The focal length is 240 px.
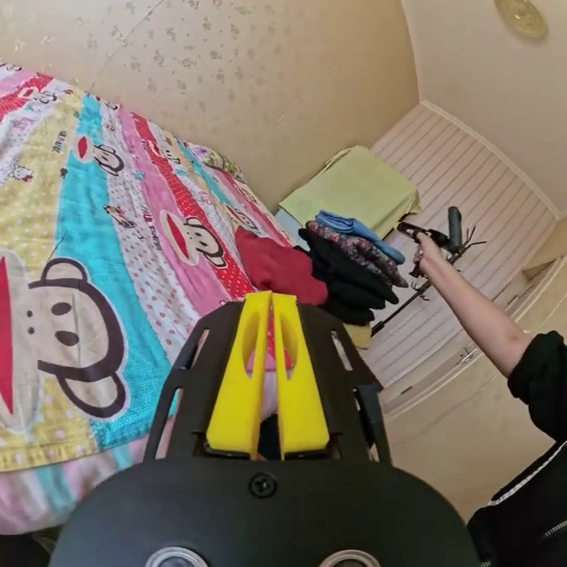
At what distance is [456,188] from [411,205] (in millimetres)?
706

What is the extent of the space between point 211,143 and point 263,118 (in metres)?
0.504

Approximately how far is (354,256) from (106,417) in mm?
764

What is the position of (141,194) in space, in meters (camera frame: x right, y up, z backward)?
(-0.423, 0.276, -0.619)

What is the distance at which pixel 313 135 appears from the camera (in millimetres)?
2219

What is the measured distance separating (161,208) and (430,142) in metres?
3.324

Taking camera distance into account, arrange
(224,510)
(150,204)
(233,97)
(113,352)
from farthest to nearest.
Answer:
(233,97)
(150,204)
(113,352)
(224,510)

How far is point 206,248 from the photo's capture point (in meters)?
0.677

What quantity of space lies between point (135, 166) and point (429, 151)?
3247 mm

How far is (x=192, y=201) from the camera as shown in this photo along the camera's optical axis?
840mm

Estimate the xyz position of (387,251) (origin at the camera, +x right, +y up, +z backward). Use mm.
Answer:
(372, 117, -808)

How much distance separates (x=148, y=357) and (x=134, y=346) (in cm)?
2.6

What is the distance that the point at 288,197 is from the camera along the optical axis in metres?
2.711

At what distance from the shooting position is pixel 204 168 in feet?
4.600

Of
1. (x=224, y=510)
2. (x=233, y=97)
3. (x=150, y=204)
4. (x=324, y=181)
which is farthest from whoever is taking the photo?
(x=324, y=181)

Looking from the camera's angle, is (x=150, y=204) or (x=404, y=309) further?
(x=404, y=309)

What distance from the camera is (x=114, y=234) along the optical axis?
0.412m

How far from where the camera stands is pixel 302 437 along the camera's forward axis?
61 millimetres

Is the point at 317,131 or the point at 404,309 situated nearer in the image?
the point at 317,131

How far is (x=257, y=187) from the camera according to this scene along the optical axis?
2367mm

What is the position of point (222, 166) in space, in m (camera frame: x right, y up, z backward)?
(-0.444, 0.879, -1.629)

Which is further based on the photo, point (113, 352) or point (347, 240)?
point (347, 240)

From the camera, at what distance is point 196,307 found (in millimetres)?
464
